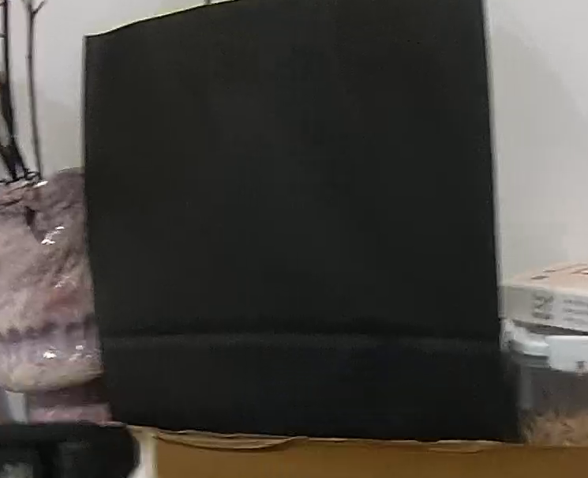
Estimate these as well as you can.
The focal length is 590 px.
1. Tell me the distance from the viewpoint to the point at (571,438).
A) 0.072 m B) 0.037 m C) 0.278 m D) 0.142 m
C
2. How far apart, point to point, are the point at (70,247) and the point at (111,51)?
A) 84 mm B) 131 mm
B
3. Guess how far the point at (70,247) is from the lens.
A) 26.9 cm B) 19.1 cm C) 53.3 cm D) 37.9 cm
D
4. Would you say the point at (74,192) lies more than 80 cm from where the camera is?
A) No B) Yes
A
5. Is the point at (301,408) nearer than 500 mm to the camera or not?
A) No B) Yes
B
